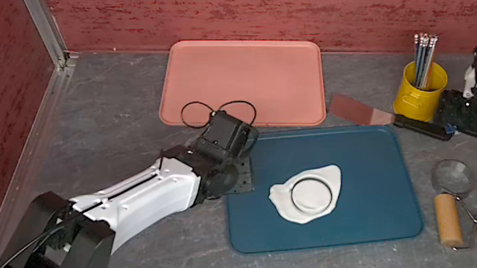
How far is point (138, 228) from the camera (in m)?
0.559
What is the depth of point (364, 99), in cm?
114.9
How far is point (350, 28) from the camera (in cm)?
121.1
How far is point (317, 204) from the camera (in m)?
0.957
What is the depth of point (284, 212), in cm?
94.3
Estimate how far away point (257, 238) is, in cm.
91.5
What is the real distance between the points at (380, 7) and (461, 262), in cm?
59.1
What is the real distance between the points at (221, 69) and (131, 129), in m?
0.259
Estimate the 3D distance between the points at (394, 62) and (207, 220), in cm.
61.3
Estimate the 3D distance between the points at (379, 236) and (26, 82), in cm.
85.1
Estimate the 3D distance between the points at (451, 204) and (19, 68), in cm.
97.1
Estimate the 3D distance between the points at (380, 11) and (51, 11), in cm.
79.3
